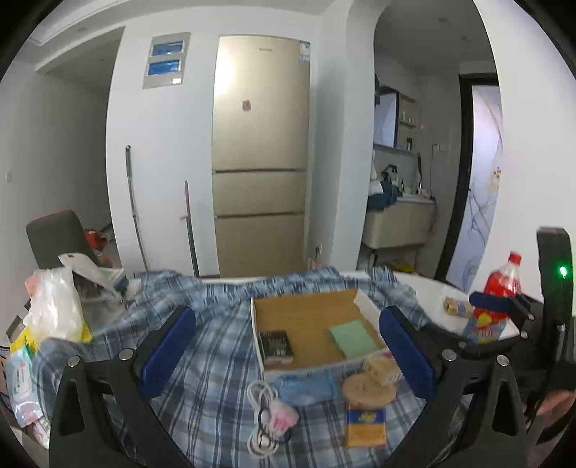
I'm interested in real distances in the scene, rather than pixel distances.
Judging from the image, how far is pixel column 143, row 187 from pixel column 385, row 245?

Roughly 1.96 m.

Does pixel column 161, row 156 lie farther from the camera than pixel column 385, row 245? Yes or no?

no

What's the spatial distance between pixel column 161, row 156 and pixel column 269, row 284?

Just about 1.41 m.

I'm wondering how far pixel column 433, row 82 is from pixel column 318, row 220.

Roughly 1.97 m.

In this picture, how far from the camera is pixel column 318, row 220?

1.73 m, roughly.

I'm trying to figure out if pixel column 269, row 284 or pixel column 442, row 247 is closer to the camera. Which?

Pixel column 269, row 284 sits closer.

